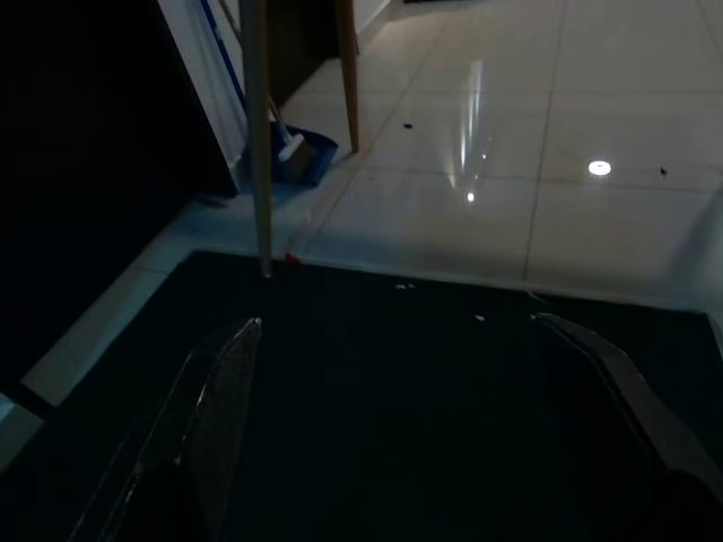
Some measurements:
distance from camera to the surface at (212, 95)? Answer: 135.6 cm
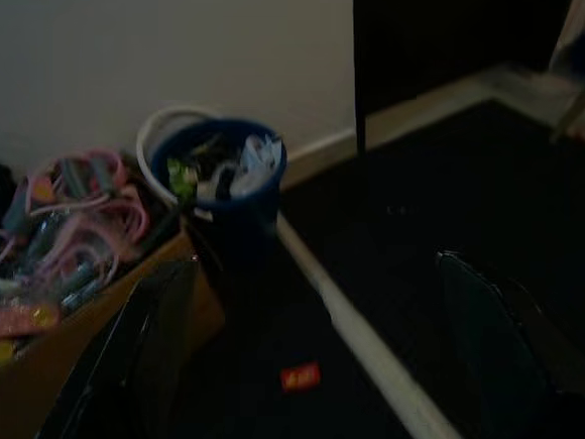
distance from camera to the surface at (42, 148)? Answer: 91.4 cm
